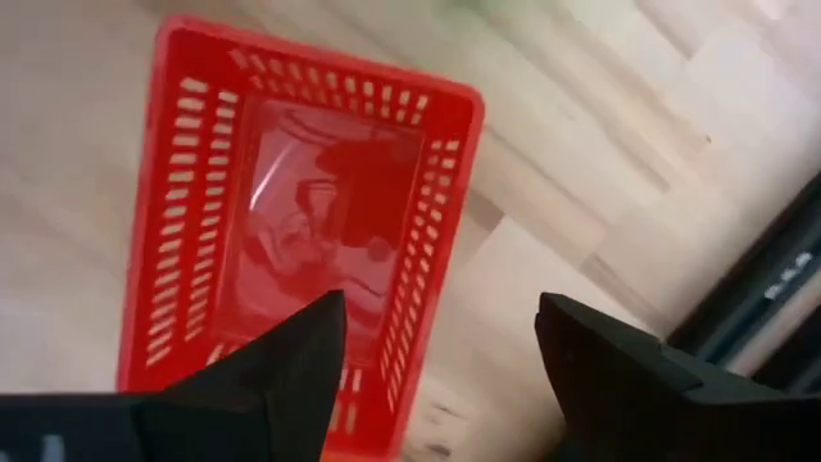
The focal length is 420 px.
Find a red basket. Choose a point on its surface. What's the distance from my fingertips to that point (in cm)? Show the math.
Where the fingertips would meet: at (447, 304), depth ≈ 10.9 cm
Red basket: at (312, 141), depth ≈ 20.0 cm
Ahead = object depth - fingertip depth = 20.0 - 10.9 = 9.1 cm
Right of the fingertips ≈ -5.6 cm
Down from the fingertips ≈ -6.3 cm
Distance = sqrt(ahead^2 + right^2 + down^2) = sqrt(9.1^2 + (-5.6)^2 + (-6.3)^2) = 12.4 cm
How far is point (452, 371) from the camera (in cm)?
22.3
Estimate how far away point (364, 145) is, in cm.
20.2
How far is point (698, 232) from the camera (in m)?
0.22
